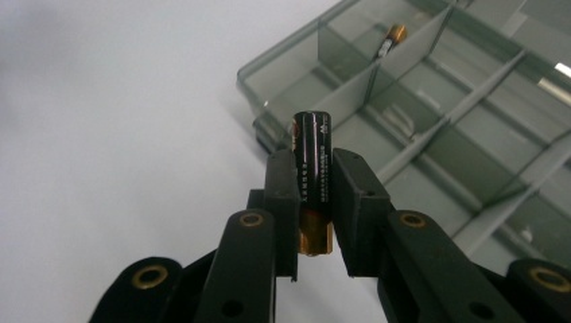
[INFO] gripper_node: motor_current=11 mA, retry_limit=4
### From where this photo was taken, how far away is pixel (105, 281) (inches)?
6.8

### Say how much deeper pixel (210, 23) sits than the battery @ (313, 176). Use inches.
5.8

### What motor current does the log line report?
11 mA

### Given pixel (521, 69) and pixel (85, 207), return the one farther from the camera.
pixel (85, 207)

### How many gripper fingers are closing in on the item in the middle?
Two gripper fingers are on either side of it.

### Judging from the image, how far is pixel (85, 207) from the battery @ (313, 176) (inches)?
6.7

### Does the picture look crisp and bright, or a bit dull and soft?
It looks a bit dull and soft, with fairly dim lighting.

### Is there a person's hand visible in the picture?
No, there is no person's hand in view.

